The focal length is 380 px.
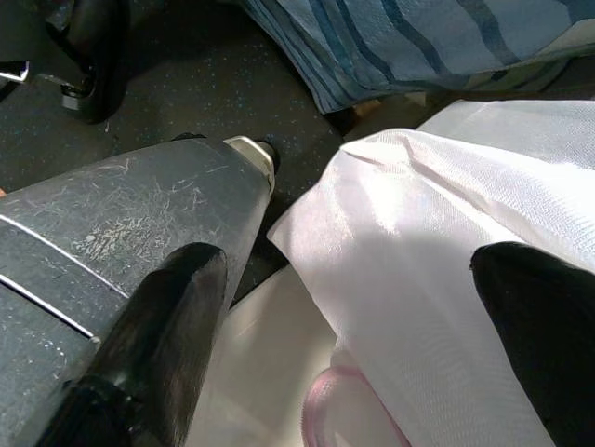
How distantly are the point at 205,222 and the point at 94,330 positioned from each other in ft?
0.197

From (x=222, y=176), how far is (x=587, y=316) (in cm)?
13.1

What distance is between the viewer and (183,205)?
0.409 feet

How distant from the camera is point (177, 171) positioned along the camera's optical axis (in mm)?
137

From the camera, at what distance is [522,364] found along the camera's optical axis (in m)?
0.082

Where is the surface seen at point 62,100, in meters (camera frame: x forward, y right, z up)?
(0.578, -0.360, 0.182)

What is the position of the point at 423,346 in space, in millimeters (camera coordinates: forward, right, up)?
(128, 43, -44)

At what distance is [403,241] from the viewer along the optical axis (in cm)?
17.5

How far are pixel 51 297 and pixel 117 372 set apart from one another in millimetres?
25

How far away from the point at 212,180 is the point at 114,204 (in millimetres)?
52

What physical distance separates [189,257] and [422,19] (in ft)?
0.645

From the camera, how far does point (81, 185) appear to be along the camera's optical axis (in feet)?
0.337

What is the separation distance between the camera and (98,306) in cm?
7.6

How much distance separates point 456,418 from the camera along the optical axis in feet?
0.348

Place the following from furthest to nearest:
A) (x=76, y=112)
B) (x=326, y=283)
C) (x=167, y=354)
1. (x=76, y=112)
2. (x=326, y=283)
3. (x=167, y=354)

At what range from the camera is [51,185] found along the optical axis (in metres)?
0.099

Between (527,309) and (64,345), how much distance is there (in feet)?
0.301

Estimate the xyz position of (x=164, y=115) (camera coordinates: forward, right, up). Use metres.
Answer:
(0.594, -0.209, 0.164)

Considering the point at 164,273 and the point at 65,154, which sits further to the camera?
the point at 65,154

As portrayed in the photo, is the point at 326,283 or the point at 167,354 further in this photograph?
the point at 326,283

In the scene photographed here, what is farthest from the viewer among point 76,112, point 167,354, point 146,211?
point 76,112

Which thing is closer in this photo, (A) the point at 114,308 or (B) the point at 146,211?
(A) the point at 114,308

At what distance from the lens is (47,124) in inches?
23.12
